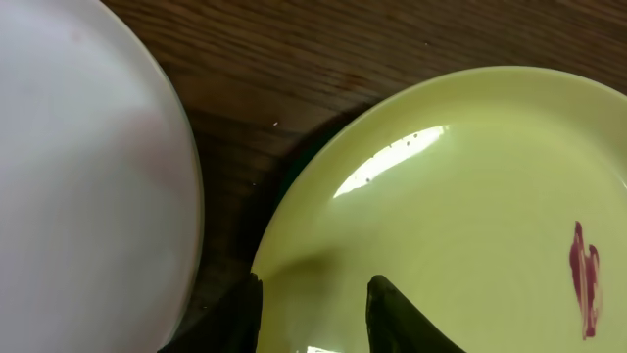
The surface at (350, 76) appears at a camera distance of 14.7 centimeters.
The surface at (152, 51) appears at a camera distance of 13.7 centimeters.
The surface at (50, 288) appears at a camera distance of 12.3 centimeters.
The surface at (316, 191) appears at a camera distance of 12.3 centimeters.
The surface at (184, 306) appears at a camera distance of 12.5 centimeters.
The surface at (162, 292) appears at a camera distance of 12.5 centimeters.
